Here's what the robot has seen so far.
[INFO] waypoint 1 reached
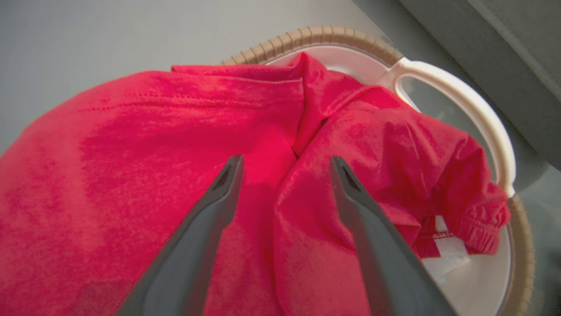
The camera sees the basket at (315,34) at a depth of 14.5 centimetres.
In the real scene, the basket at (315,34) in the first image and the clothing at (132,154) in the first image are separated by 13.5 centimetres, point to point.
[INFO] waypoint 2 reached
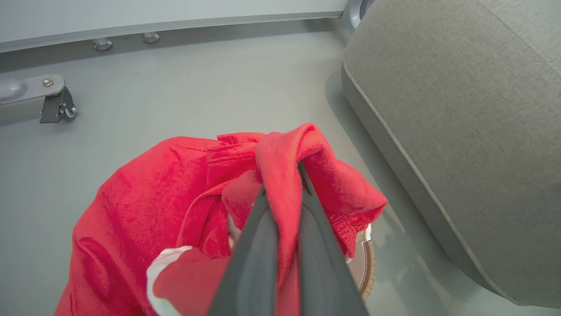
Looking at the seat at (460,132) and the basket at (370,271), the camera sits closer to the basket.
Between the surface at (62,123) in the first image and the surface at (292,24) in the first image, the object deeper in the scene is the surface at (292,24) in the first image.
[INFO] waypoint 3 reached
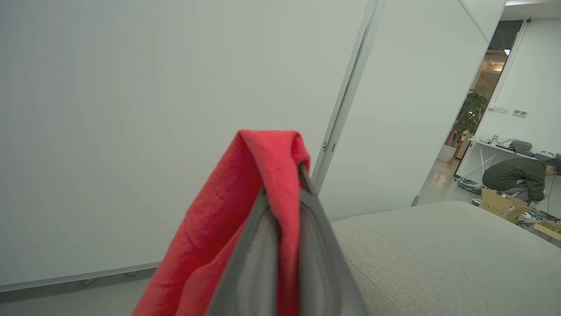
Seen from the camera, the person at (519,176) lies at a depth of 239.0 centimetres.
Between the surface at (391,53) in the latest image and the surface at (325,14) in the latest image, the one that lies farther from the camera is the surface at (391,53) in the latest image.
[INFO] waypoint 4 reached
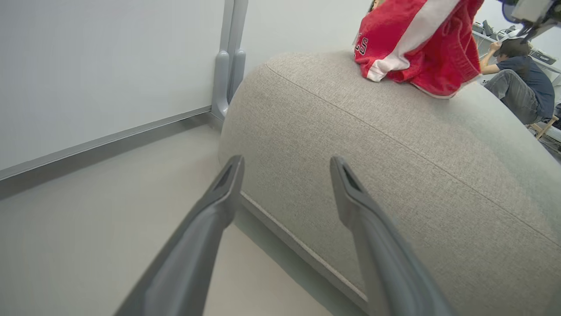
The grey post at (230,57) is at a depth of 59.0 centimetres.
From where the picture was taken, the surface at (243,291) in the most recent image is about 36.7 centimetres away.
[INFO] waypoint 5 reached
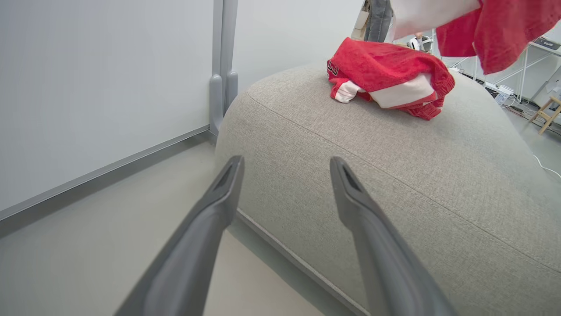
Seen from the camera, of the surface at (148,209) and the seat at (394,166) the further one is the surface at (148,209).
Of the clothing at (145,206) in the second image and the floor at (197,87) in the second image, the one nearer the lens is the clothing.
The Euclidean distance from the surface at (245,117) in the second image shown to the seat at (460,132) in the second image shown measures 38.9 centimetres.
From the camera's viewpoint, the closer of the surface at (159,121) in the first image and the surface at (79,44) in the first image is the surface at (159,121) in the first image.
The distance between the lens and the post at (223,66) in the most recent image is 61.4 centimetres.
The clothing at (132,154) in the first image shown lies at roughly 11.2 centimetres from the camera.
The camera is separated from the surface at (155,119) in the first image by 11.0 centimetres.
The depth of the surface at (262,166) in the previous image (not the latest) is 32.5 centimetres.
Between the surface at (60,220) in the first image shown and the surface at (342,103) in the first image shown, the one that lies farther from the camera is the surface at (342,103) in the first image shown.
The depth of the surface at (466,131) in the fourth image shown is 25.8 centimetres.
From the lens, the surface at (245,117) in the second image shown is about 48.6 centimetres away.
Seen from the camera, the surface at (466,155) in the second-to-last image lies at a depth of 23.3 centimetres.
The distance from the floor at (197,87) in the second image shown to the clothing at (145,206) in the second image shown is 34.9 centimetres.
